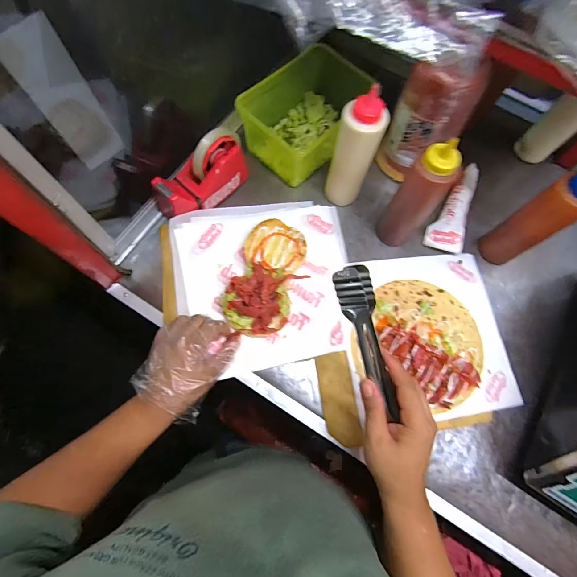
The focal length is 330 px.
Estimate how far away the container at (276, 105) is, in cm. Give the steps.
Endpoints: (344, 58), (259, 160)
Physical size ≈ 23.3 cm
Size in pixels = √((344 - 259)² + (160 - 58)²) = 133 px
Depth = focal length · physical size / size in pixels = 330 · 23.3 / 133 = 57.8 cm
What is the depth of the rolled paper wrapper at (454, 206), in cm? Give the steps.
Endpoints: (471, 163), (450, 253)
Physical size ≈ 16.3 cm
Size in pixels = √((471 - 450)² + (253 - 163)²) = 92 px
Depth = focal length · physical size / size in pixels = 330 · 16.3 / 92 = 58.5 cm
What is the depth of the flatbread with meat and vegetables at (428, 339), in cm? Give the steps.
Endpoints: (383, 284), (469, 397)
Physical size ≈ 21.9 cm
Size in pixels = √((469 - 383)² + (397 - 284)²) = 142 px
Depth = focal length · physical size / size in pixels = 330 · 21.9 / 142 = 50.9 cm
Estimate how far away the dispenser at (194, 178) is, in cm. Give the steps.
Endpoints: (159, 210), (240, 141)
Physical size ≈ 17.1 cm
Size in pixels = √((240 - 159)² + (210 - 141)²) = 106 px
Depth = focal length · physical size / size in pixels = 330 · 17.1 / 106 = 53.2 cm
